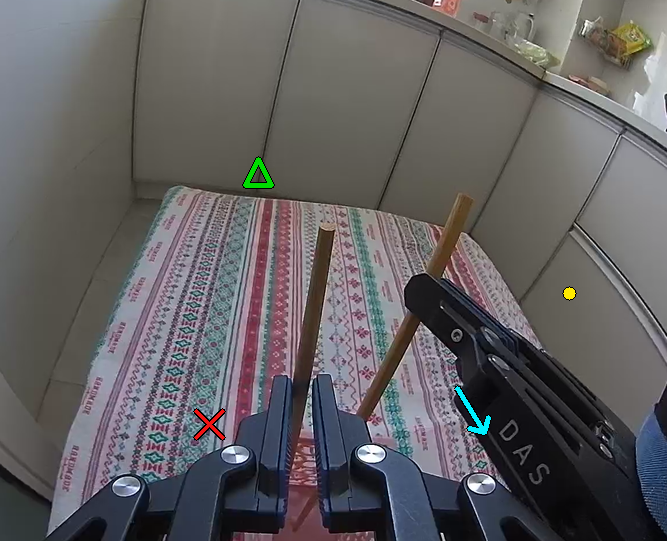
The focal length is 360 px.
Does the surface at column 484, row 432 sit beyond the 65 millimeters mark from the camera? Yes.
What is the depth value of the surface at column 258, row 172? Approximately 1038 millimeters.
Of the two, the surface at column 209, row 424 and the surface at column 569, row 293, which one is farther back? The surface at column 569, row 293.
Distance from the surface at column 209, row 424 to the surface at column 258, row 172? Approximately 892 millimeters.
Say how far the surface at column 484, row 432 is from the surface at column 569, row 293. Approximately 974 millimeters.
